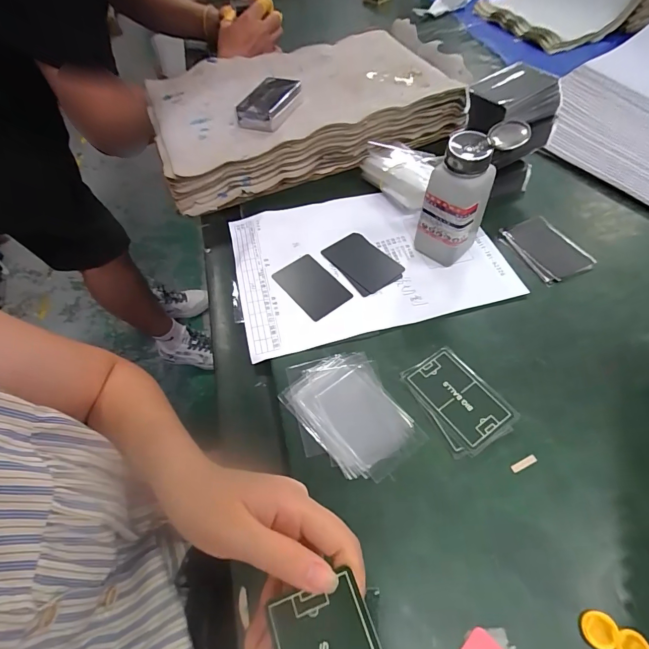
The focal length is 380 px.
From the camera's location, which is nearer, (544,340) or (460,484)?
(460,484)

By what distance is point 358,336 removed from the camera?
0.382 meters

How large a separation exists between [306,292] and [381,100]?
0.964ft

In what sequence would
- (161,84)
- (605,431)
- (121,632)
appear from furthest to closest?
(161,84) → (605,431) → (121,632)

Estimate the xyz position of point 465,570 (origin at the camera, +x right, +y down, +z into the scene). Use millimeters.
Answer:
(100, 174, 270)

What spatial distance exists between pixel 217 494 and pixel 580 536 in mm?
261

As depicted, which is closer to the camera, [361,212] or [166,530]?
[166,530]

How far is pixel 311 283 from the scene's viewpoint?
42.7 cm

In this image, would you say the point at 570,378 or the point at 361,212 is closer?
the point at 570,378

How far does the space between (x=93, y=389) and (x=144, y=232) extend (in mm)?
1587

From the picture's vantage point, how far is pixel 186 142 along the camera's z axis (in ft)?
1.682

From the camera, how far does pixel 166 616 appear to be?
285 mm

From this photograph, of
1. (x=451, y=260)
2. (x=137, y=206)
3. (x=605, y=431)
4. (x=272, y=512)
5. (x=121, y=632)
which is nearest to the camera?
(x=272, y=512)

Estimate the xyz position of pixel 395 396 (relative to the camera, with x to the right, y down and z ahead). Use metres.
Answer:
(0.064, 0.065, 0.343)

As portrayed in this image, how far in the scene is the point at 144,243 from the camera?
64.20 inches

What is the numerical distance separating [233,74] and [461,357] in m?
0.530

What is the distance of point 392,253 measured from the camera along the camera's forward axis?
44.9 cm

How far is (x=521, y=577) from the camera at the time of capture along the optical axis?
0.872ft

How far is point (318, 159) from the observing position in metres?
0.517

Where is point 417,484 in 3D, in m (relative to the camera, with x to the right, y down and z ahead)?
(0.074, 0.127, 0.303)

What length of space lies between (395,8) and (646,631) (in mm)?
1320

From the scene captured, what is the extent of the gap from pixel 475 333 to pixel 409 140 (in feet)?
1.067

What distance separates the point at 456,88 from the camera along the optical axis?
51.4 centimetres
